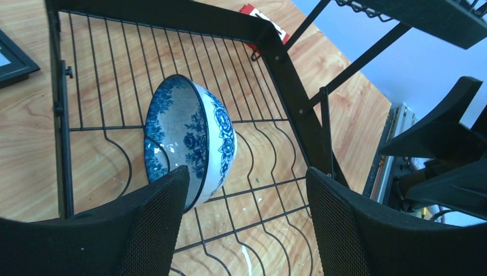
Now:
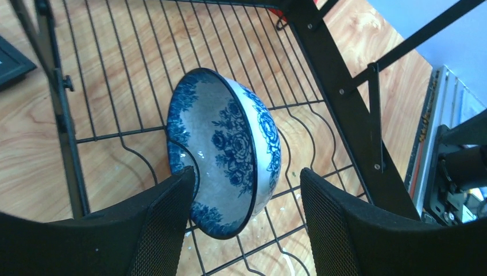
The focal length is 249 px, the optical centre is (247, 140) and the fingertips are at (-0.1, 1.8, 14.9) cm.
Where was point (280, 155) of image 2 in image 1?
[232, 154]
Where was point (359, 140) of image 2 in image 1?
[315, 153]
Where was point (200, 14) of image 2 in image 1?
[185, 43]
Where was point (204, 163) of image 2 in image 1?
[175, 160]
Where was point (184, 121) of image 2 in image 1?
[160, 122]
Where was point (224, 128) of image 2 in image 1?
[194, 130]
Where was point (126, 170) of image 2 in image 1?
[105, 161]
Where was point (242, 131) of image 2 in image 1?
[206, 132]
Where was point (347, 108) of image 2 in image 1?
[305, 126]
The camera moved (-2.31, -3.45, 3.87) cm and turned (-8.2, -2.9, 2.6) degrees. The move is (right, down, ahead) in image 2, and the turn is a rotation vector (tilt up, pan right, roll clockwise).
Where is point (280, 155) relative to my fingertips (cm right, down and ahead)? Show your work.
Same point in image 1: (232, 154)
Lens distortion: small
Corrected for the turn = (232, 154) rotated by (8.2, 2.9, -2.6) degrees = (244, 119)
Parallax in x = 244 - 280 = -36 px
Pixels from centre = 244 - 247 = -3 px
Depth = (focal length * move right - pixels from centre * move ahead) / parallax = (249 * (-2.31) - (-3) * 3.87) / (-36) = (-575.19 - (-11.61)) / (-36) = -563.58 / (-36) = 15.7 cm
Right of the camera = (x - centre x) * depth / focal length = (280 - 247) * 15.7 / 249 = 2.1 cm
Down from the camera = (y - centre y) * depth / focal length = (155 - 140) * 15.7 / 249 = 0.9 cm
Offset = (right, down, depth) - fingertips = (2.1, 0.9, 15.7) - (-0.1, 1.8, 14.9) = (2.2, -0.9, 0.8) cm
If I closed now, would that point be between the fingertips? maybe
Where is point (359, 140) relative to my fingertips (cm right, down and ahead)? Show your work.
Same point in image 1: (315, 153)
Lens distortion: small
Corrected for the turn = (315, 153) rotated by (8.2, 2.9, -2.6) degrees = (329, 114)
Parallax in x = 329 - 359 = -30 px
Pixels from centre = 329 - 247 = 82 px
Depth = (focal length * move right - pixels from centre * move ahead) / parallax = (249 * (-2.31) - 82 * 3.87) / (-30) = (-575.19 - 317.34) / (-30) = -892.53 / (-30) = 29.8 cm
Right of the camera = (x - centre x) * depth / focal length = (359 - 247) * 29.8 / 249 = 13.4 cm
Down from the camera = (y - centre y) * depth / focal length = (140 - 140) * 29.8 / 249 = 0.0 cm
Offset = (right, down, depth) - fingertips = (13.4, 0.0, 29.8) - (-0.1, 1.8, 14.9) = (13.5, -1.8, 14.9) cm
If I closed now, would that point be between the fingertips? no
